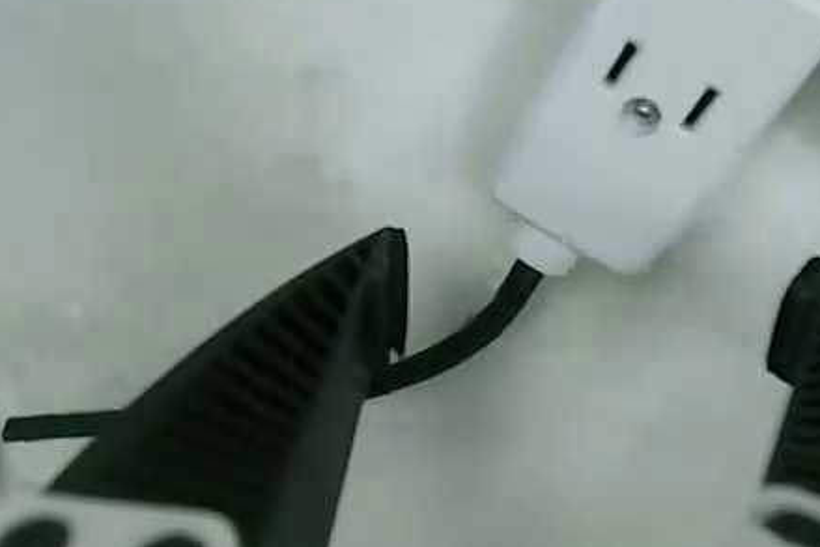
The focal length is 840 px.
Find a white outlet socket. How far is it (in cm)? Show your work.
Location: (667, 88)
Edges: (570, 45), (745, 145)
Size in pixels = √((745 - 570)² + (145 - 45)²) = 202 px
Real size ≈ 3.1 cm
Distance = focal length × real size / size in pixels = 840 × 3.1 / 202 = 12.9 cm
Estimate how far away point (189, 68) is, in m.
0.17
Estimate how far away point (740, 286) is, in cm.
15.0
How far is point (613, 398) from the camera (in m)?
0.16
